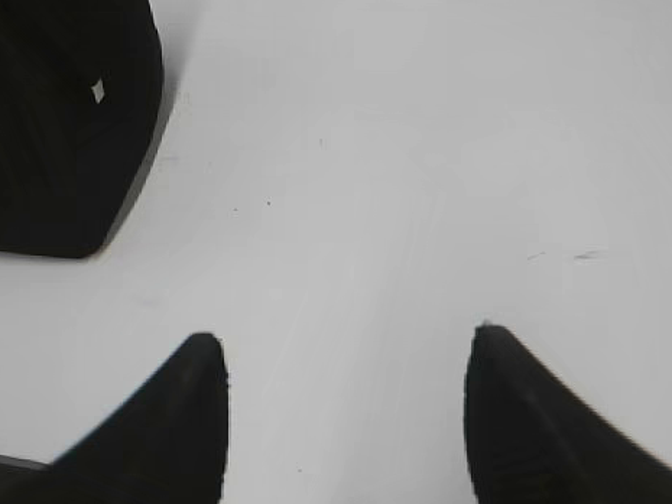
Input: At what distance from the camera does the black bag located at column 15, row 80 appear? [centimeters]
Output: 30.1 cm
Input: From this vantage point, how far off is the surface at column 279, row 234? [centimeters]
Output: 40.0 cm
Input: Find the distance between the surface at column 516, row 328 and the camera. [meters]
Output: 0.367 m
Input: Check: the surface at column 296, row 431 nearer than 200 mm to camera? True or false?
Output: false
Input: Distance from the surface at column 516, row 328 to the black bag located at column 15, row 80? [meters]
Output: 0.262 m
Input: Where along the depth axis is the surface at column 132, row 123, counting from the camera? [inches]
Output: 16.2 in
